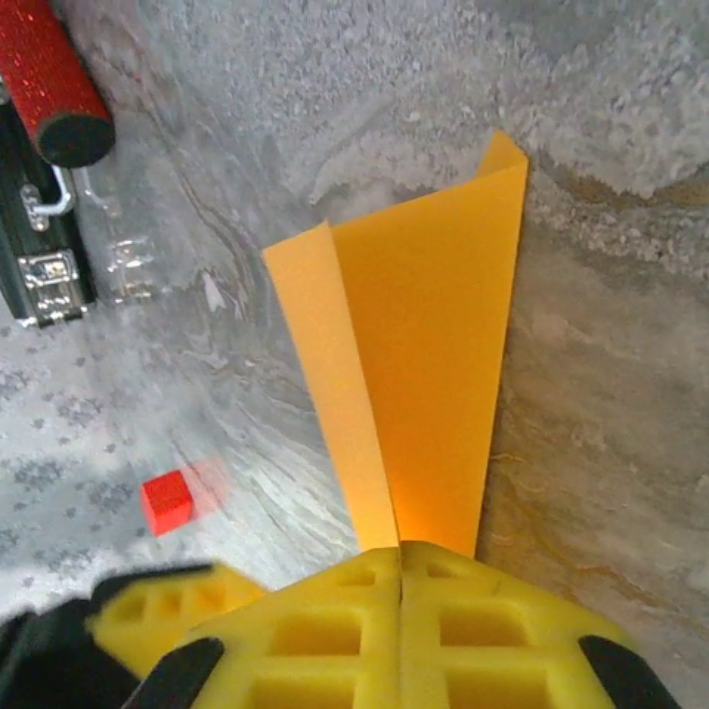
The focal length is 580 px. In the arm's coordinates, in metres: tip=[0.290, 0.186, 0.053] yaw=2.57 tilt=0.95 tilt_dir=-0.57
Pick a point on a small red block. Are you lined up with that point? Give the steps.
Small red block: pixel (169, 502)
Going straight down, the gripper lands at: (560, 483)
Gap right in the image ≈ -0.325 m
Gap up in the image ≈ -0.209 m
Image right, in the arm's axes = (cos(yaw), sin(yaw)) = (cos(2.57), sin(2.57)) = (-0.841, 0.541)
Image up, in the arm's axes = (-sin(yaw), cos(yaw)) = (-0.541, -0.841)
Move = gap right * image right + gap up * image up = -0.325 * (-0.841, 0.541) + (-0.209) * (-0.541, -0.841) = (0.386, 0.000) m
Goal = tip + move = (0.290, 0.186) + (0.386, 0.000) = (0.676, 0.186) m
Distance to move = sqrt(0.386^2 + 0.000^2) = 0.386 m
Lined up (within 0.02 m)? 0.386 >= 0.02, so no
